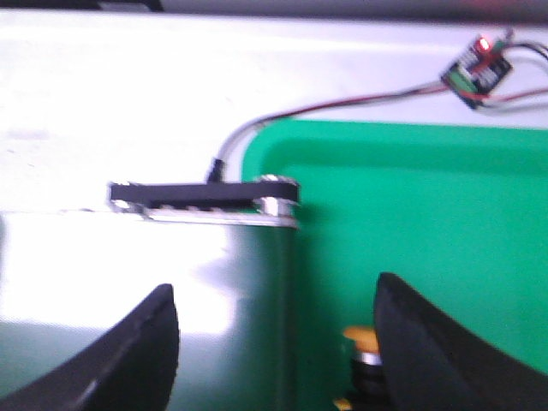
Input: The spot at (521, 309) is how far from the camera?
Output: 275mm.
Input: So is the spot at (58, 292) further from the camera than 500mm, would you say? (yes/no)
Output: No.
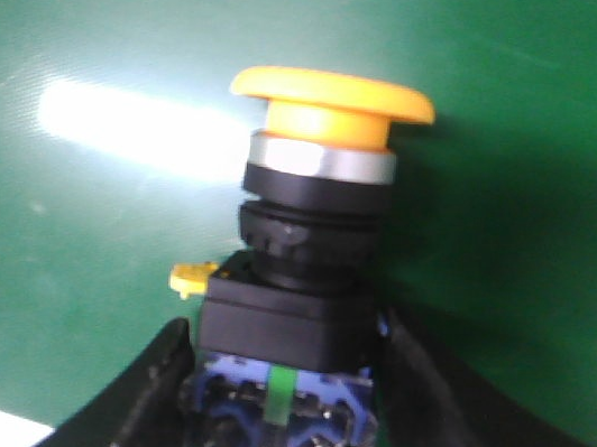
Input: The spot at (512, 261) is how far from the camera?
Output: 129mm.
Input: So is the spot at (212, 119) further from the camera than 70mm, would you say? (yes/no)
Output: Yes.
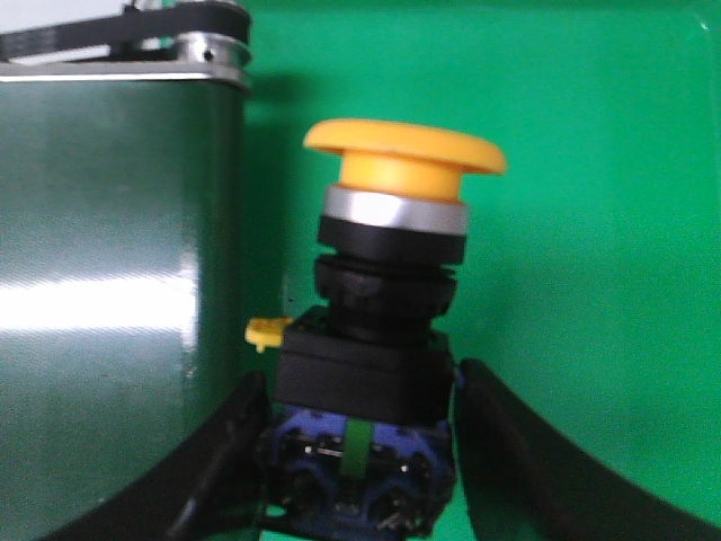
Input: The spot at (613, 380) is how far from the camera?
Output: 216mm.
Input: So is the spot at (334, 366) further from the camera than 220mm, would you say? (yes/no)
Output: No.
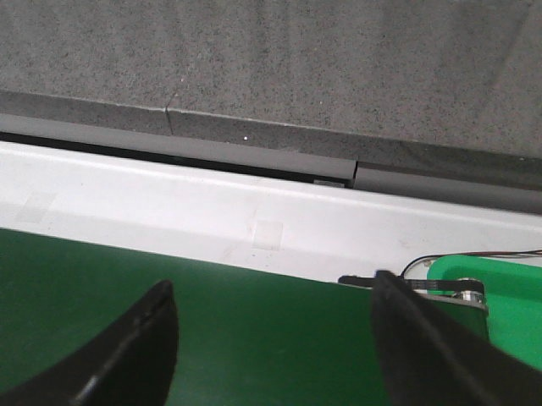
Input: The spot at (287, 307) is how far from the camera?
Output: 342mm.
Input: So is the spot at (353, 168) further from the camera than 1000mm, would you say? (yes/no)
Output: No.
